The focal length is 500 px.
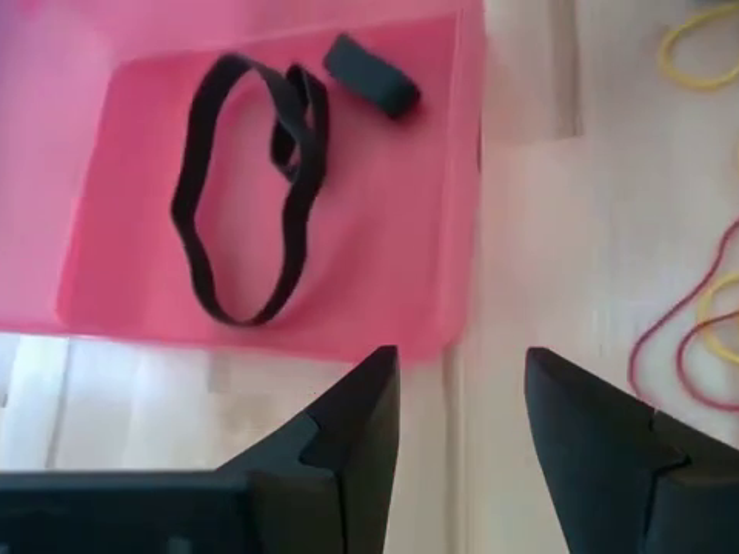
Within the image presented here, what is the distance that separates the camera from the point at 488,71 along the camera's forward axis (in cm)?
22.6

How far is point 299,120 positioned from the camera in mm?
227

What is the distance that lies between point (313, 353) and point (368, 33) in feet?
0.535

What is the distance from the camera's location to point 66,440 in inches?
10.63

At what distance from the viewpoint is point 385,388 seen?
8.4cm

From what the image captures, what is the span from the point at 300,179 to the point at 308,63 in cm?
8.0

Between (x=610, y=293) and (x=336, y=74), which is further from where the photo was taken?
(x=336, y=74)

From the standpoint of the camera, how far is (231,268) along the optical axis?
255 millimetres

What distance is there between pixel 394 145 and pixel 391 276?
0.064 m

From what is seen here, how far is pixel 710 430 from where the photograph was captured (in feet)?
0.528

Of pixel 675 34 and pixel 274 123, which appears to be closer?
pixel 675 34

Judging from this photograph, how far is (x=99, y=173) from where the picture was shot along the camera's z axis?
307mm

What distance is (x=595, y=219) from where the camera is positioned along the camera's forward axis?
19.3cm

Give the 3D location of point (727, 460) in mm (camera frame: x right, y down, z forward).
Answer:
(43, 22, 56)

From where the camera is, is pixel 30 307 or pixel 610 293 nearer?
pixel 610 293

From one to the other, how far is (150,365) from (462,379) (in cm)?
16.0

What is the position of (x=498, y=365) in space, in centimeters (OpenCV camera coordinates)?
(5.1, 3.5, 19.5)

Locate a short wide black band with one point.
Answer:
[370, 76]
